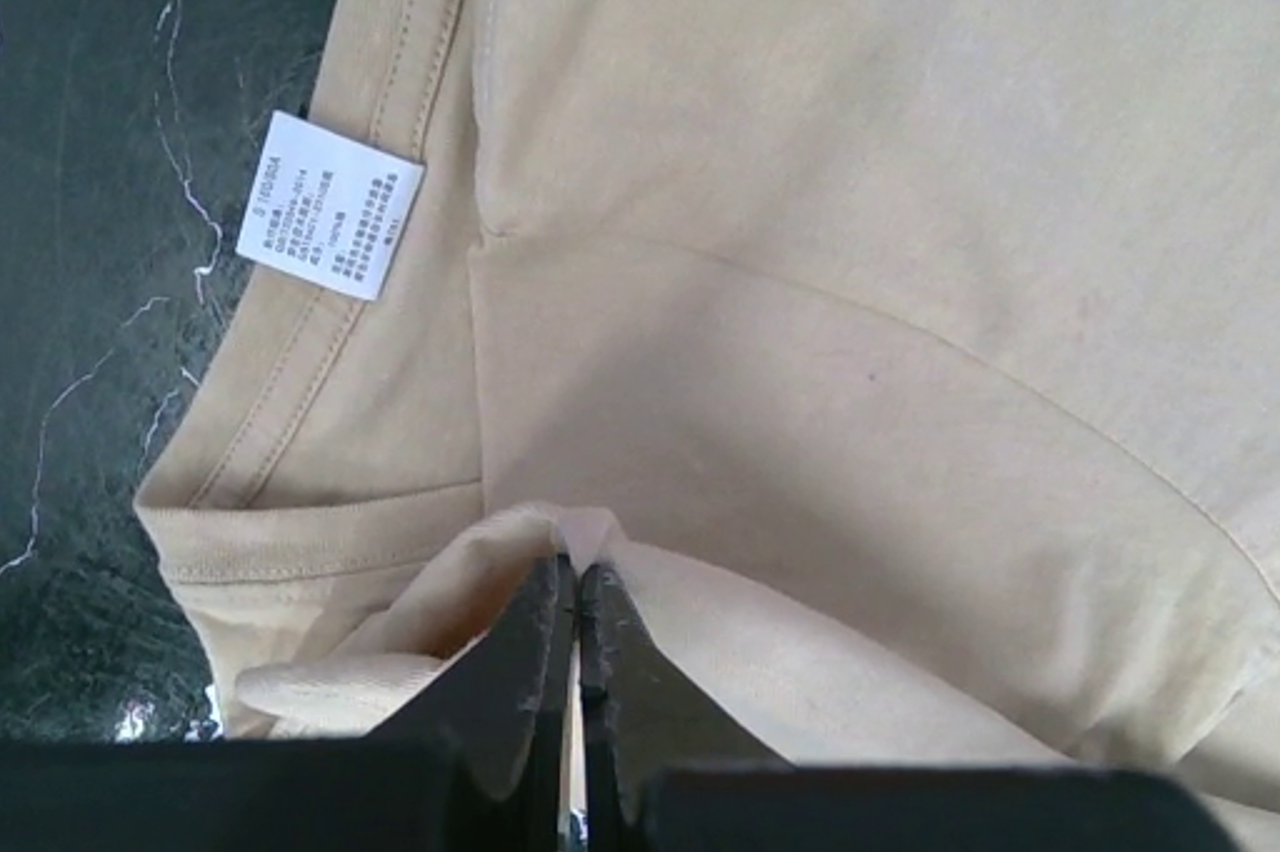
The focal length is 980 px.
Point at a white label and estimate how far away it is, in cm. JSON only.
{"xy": [331, 201], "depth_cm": 19.7}
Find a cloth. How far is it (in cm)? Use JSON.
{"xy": [893, 231], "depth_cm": 19.7}
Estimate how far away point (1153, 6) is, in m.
0.182
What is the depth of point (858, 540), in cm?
22.4
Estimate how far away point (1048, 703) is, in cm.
23.4
